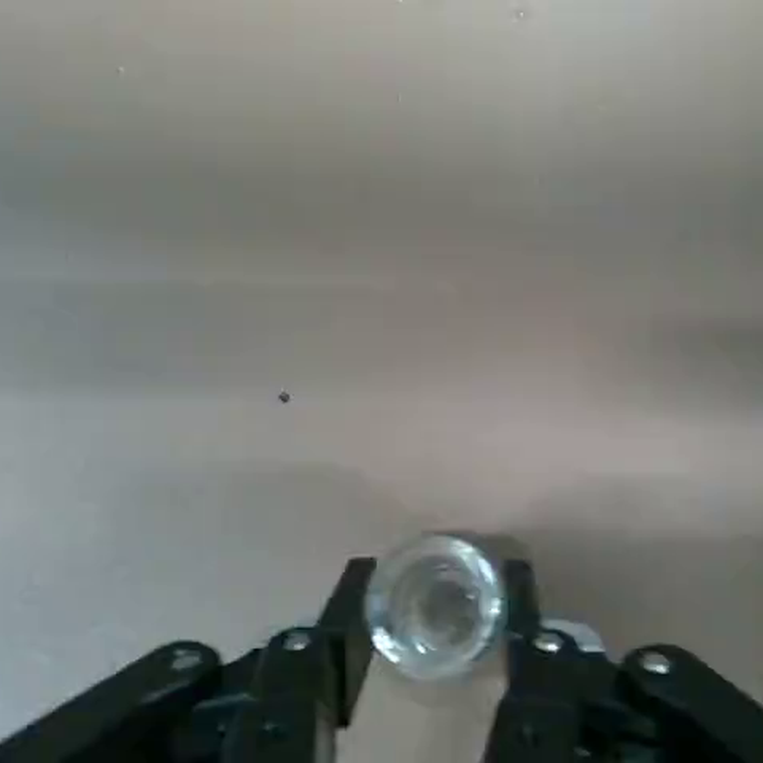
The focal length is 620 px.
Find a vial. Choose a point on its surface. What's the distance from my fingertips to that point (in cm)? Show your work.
Where the fingertips would meet: pixel (442, 590), depth ≈ 15.6 cm
Vial: pixel (433, 603), depth ≈ 13.8 cm
Forward = object depth − fingertip depth = 13.8 − 15.6 = -1.8 cm
Right of the fingertips ≈ -0.1 cm
Down from the fingertips ≈ -0.3 cm
Distance = √(forward² + right² + down²) = √((-1.8)² + (-0.1)² + (-0.3)²) = 1.8 cm
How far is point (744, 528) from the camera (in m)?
0.190
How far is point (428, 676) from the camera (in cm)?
13.0
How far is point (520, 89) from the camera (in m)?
0.234
